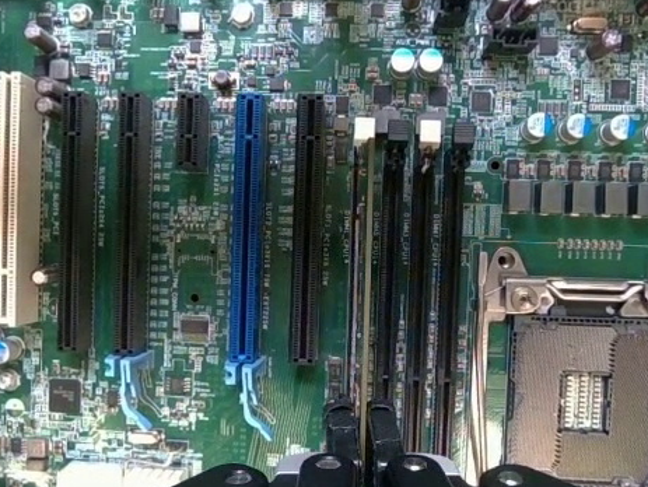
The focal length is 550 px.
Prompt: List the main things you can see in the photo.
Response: A green circuit board with black, blue and cream slots, a memory module, a processor socket, small capacitors and chips, and black gripper fingers.

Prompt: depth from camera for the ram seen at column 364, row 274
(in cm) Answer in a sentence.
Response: The ram seen at column 364, row 274 sits about 18.3 centimeters away.

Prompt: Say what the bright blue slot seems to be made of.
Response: The bright blue slot seems to be made mostly of plastic.

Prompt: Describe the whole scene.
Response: A green computer motherboard fills the view, with several long expansion slots on the left and middle, including a bright blue one. Black gripper fingers at the bottom are around a thin upright module among the memory slots. A processor socket with a metal frame sits at the lower right.

